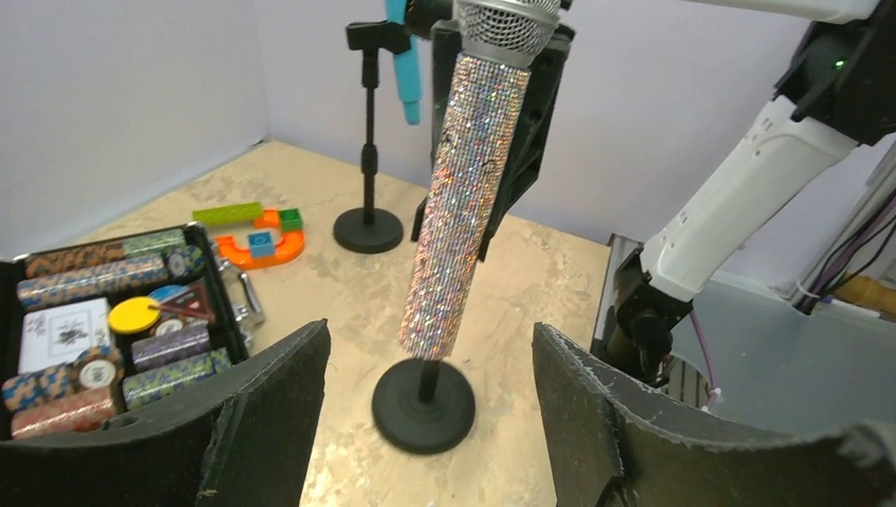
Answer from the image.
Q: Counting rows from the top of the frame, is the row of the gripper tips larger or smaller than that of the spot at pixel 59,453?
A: Smaller
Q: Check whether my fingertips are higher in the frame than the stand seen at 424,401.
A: Yes
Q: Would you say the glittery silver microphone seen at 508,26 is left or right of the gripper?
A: Right
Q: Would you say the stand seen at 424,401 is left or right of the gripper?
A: Left
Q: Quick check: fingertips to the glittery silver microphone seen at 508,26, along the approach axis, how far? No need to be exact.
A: About 14 centimeters
